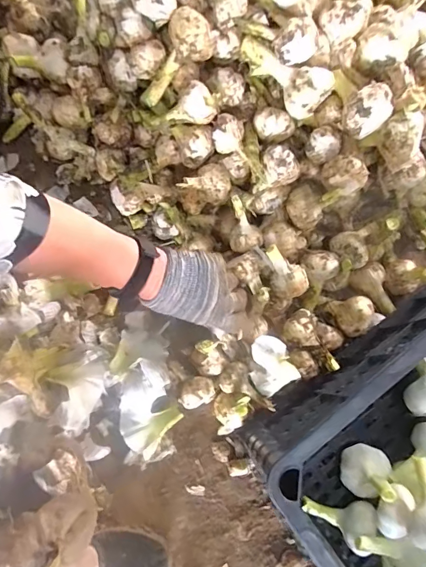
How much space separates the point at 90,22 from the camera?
0.503 metres

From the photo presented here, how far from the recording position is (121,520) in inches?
19.57

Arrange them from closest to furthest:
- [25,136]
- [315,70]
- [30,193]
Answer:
[30,193] → [315,70] → [25,136]

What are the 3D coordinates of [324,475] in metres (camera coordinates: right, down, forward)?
(0.143, 0.245, 0.504)

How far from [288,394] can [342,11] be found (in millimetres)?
481

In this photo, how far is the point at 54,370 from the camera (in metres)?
0.487

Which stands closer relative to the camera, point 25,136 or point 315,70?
point 315,70

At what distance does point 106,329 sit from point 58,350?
69 mm

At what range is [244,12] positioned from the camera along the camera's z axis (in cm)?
46.4

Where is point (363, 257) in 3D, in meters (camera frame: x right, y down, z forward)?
(0.202, -0.034, 0.530)

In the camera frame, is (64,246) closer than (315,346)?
Yes

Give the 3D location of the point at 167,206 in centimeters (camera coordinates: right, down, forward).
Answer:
(-6.4, -10.9, 55.4)

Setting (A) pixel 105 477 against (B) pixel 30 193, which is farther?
(A) pixel 105 477

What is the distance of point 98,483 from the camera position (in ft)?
1.649

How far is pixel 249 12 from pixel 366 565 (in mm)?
690

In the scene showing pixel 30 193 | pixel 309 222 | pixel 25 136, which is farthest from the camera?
pixel 25 136

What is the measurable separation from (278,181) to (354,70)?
16.5cm

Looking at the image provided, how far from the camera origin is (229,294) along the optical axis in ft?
1.540

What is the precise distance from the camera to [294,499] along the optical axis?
316 mm

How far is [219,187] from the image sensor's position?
512mm

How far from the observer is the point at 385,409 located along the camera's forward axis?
1.717 ft

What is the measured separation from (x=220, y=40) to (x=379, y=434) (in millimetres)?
535

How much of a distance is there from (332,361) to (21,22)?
635mm
